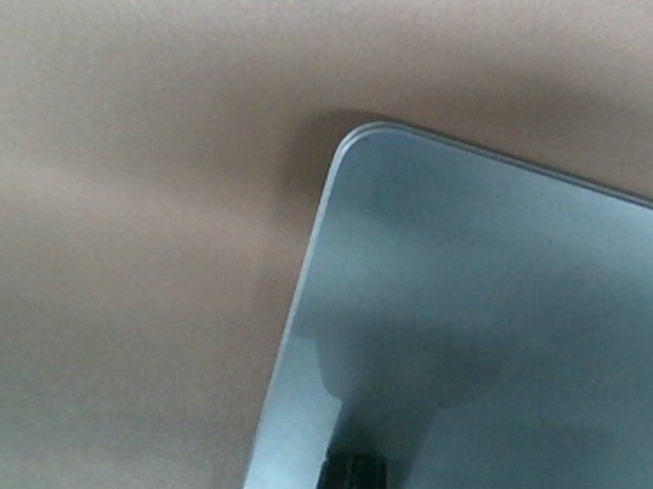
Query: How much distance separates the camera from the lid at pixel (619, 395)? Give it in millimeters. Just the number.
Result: 150
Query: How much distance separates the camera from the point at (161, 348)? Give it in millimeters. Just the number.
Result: 158
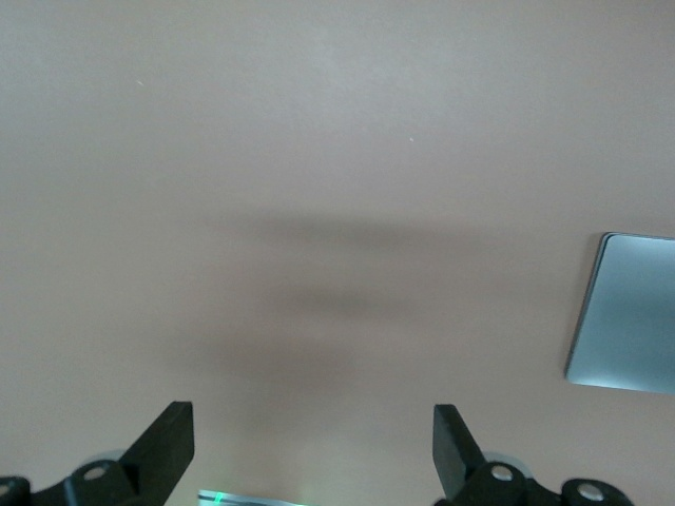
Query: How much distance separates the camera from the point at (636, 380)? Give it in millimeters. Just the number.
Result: 545
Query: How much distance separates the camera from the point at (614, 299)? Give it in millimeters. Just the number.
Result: 516
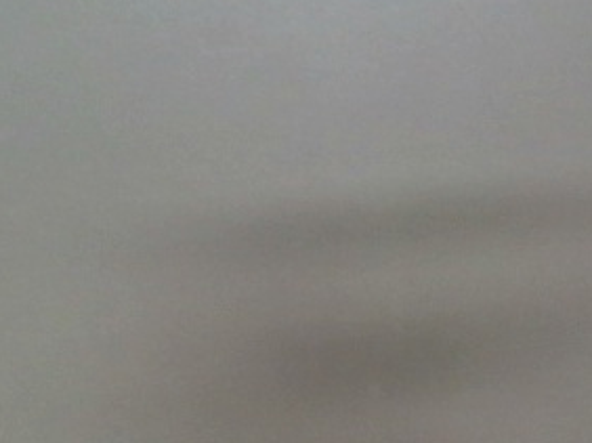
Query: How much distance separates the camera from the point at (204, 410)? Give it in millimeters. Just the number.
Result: 573
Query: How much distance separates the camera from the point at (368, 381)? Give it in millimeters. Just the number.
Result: 553
